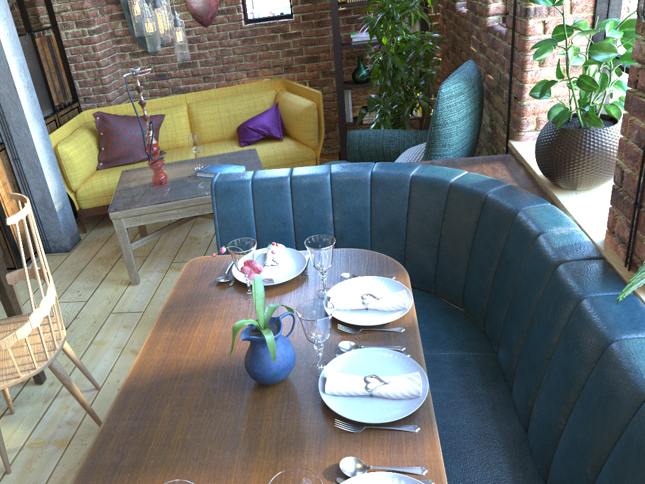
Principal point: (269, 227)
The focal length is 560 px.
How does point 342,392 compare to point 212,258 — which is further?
point 212,258

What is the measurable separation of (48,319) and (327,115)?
3.31 metres

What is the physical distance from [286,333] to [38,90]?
3.30 metres

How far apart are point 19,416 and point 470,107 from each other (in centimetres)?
244

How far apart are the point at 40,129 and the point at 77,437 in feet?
7.12

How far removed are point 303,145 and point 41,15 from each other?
2.31 m

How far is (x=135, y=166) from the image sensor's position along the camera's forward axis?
167 inches

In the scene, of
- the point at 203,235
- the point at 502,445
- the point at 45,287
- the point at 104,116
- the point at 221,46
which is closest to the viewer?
the point at 502,445

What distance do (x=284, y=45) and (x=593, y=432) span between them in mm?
3948

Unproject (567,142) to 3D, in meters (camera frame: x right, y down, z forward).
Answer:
(0.97, -0.28, 1.81)

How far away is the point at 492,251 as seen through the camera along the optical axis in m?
1.93

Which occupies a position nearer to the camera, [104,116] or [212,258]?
[212,258]

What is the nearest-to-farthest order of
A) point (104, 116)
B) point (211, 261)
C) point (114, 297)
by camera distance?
1. point (211, 261)
2. point (114, 297)
3. point (104, 116)

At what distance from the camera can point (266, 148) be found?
4.23 meters

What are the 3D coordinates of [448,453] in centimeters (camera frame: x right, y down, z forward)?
(50, 63, 154)

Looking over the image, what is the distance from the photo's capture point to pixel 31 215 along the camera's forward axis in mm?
2019

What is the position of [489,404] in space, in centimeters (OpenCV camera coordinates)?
(67, 54, 169)

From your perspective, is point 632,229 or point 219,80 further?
point 219,80

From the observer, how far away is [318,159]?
4.24 meters

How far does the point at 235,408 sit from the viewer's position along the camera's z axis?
1.40 meters

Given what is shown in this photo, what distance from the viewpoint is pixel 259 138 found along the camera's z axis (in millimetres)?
4327

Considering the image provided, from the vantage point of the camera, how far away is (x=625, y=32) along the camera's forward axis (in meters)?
1.64

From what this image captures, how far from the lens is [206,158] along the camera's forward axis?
12.5 feet
